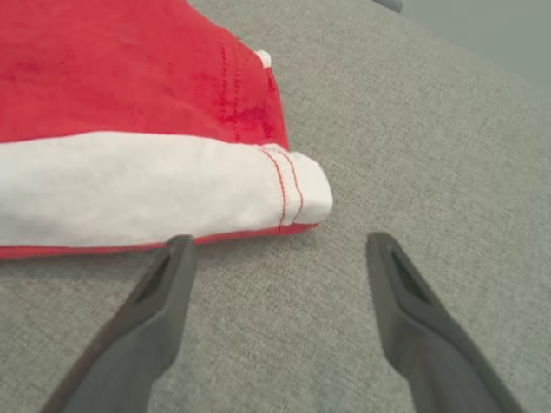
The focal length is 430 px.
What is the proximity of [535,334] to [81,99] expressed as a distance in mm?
183

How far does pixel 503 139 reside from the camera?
0.755ft

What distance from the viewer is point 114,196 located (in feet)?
0.396

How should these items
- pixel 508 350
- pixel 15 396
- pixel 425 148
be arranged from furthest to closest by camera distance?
pixel 425 148, pixel 508 350, pixel 15 396

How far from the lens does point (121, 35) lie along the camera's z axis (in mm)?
136

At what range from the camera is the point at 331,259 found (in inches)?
6.40

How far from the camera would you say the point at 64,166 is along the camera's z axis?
4.55 inches

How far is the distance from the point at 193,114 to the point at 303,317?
0.078m

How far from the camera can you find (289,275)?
0.155 m

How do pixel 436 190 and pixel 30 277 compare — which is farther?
pixel 436 190

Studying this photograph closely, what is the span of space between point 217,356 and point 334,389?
0.129 feet

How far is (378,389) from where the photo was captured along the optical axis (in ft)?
0.463

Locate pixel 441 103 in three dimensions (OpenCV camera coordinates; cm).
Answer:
(9.0, -5.6, 23.5)

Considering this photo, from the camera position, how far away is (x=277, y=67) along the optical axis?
0.218 metres

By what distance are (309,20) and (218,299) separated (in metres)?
0.184

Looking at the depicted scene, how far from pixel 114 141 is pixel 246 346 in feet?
0.250

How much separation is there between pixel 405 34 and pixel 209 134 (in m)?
0.187

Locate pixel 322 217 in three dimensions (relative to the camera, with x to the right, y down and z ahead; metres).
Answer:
(0.016, 0.004, 0.148)

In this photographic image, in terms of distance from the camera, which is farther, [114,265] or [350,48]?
[350,48]

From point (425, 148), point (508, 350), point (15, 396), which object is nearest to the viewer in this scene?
point (15, 396)

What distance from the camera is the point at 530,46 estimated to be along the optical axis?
0.507 m

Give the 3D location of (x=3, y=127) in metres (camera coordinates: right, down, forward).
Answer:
(-0.075, -0.022, 0.114)

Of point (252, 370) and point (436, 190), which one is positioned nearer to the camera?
point (252, 370)
